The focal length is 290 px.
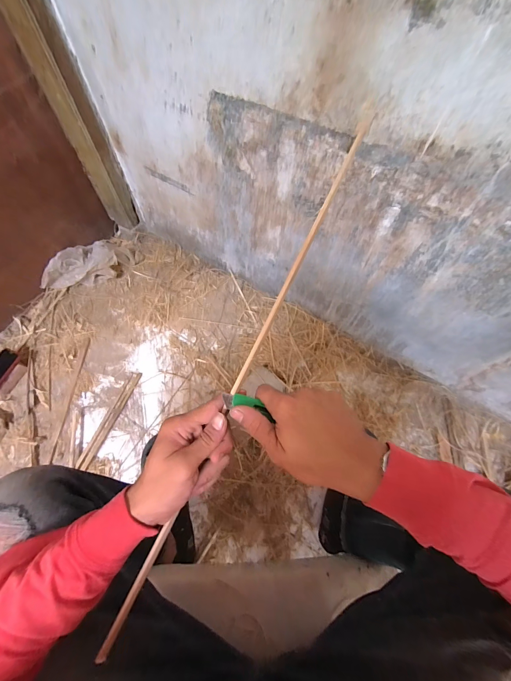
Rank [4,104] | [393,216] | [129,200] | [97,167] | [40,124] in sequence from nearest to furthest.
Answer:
[393,216], [4,104], [40,124], [97,167], [129,200]

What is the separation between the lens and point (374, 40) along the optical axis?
1.334 ft

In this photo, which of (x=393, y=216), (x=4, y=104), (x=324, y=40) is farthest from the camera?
(x=4, y=104)

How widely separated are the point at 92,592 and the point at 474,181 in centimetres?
73.4

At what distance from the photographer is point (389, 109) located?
0.455 m

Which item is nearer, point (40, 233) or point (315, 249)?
point (315, 249)

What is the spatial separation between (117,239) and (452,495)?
1264mm

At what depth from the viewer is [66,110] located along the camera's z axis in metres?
0.758

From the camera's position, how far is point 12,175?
79.0cm

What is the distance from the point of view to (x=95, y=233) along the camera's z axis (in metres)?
1.084

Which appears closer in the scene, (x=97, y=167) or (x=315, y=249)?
(x=315, y=249)

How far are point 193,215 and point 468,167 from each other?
719mm

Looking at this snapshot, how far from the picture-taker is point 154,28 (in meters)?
0.547

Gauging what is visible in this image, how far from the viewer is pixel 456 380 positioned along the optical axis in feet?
2.867

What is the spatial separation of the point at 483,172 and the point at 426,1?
23.3 centimetres

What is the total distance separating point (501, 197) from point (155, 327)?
3.009ft

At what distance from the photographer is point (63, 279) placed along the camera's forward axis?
1.009 m

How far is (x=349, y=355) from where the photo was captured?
94.2 cm

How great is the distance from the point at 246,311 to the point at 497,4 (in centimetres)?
80.0

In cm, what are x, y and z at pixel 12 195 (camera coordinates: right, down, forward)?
(-67.8, -40.4, 81.2)

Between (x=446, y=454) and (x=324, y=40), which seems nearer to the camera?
(x=324, y=40)

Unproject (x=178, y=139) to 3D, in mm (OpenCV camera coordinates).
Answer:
(-191, -499, 721)

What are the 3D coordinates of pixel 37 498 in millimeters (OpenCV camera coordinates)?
(-248, 181, 332)
